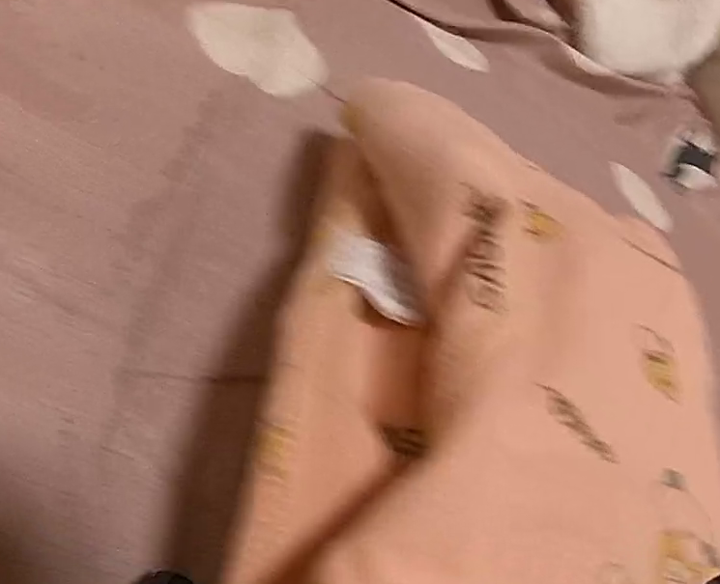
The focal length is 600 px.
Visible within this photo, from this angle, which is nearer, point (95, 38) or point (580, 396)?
point (580, 396)

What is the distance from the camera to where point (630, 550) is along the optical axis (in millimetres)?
115

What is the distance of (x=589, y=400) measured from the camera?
13.4 cm

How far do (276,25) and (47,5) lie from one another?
100mm

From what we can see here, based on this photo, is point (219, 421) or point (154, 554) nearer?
point (154, 554)

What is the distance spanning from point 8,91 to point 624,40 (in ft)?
1.65

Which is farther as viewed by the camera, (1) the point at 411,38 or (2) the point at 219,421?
(1) the point at 411,38

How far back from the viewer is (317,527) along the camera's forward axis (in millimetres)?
91

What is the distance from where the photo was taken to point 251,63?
209 mm

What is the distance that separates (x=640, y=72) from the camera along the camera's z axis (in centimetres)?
48.4

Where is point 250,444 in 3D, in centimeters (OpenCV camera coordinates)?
(-2.4, 3.2, 12.4)

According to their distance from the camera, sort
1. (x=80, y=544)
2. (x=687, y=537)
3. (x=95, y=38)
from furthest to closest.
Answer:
(x=95, y=38)
(x=687, y=537)
(x=80, y=544)

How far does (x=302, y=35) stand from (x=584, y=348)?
0.601 ft

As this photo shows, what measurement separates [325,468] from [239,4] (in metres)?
0.21

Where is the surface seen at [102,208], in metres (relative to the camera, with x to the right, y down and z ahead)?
(-0.064, -0.023, 0.137)

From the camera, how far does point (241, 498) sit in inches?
4.53

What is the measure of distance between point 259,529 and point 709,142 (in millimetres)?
629

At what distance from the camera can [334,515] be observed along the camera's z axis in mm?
94

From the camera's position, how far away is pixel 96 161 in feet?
0.47

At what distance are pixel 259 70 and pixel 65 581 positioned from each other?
17.9cm

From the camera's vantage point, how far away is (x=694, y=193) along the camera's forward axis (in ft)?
1.77

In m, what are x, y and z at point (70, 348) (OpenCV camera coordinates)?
(-0.060, 0.009, 0.113)

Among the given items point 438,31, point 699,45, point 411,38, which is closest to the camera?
point 411,38
